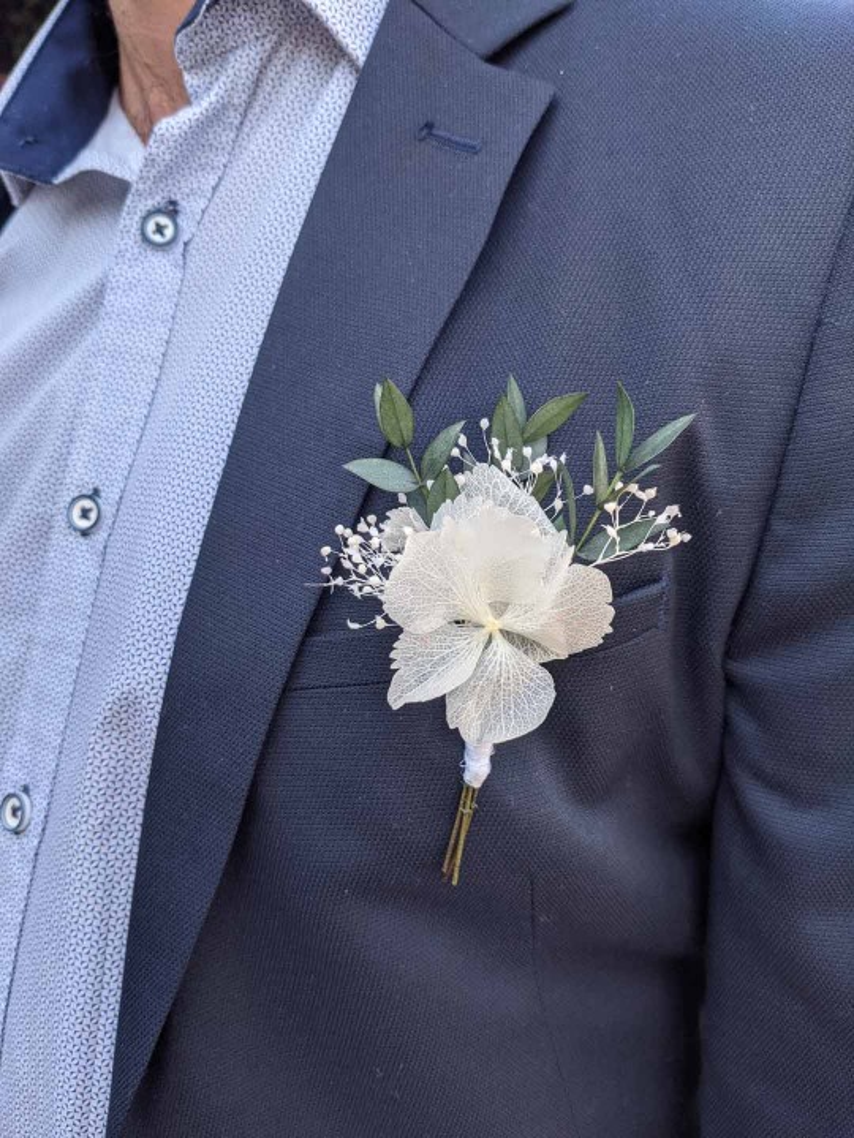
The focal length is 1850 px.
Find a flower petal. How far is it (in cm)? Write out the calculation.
Pixel: (492, 495)
Endpoints: (446, 503), (540, 506)
Size in pixels = √((540 - 446)² + (506 - 503)²) = 94 px
Real size ≈ 2.5 cm
Depth = focal length · real size / size in pixels = 1850 · 2.5 / 94 = 49.2 cm
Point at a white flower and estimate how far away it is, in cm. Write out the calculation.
Pixel: (487, 609)
Endpoints: (484, 463), (487, 742)
Size in pixels = √((487 - 484)² + (742 - 463)²) = 279 px
Real size ≈ 7.5 cm
Depth = focal length · real size / size in pixels = 1850 · 7.5 / 279 = 49.7 cm
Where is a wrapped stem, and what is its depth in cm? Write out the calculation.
Pixel: (467, 806)
Endpoints: (451, 884), (481, 743)
Size in pixels = √((481 - 451)² + (884 - 743)²) = 144 px
Real size ≈ 4.1 cm
Depth = focal length · real size / size in pixels = 1850 · 4.1 / 144 = 52.7 cm
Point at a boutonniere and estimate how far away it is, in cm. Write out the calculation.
Pixel: (497, 566)
Endpoints: (445, 874), (559, 395)
Size in pixels = √((559 - 445)² + (874 - 395)²) = 492 px
Real size ≈ 13.4 cm
Depth = focal length · real size / size in pixels = 1850 · 13.4 / 492 = 50.4 cm
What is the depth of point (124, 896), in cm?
56.7
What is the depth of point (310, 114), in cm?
58.5
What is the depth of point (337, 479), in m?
0.530
